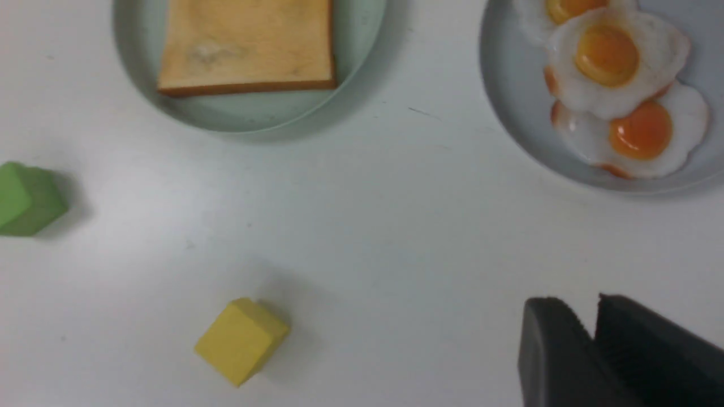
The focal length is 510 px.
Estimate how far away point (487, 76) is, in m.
0.33
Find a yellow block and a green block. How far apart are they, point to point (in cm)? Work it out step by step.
Yellow block: at (241, 341), depth ≈ 30.0 cm
Green block: at (30, 198), depth ≈ 32.5 cm
Gap in the image plane ≈ 16.3 cm
Depth gap = 32.5 - 30.0 = 2.5 cm
Straight-line distance = √(gap in the image plane² + depth gap²) = √(16.3² + 2.5²) = 16.5 cm
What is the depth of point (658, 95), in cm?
31.6
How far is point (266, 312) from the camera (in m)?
0.33
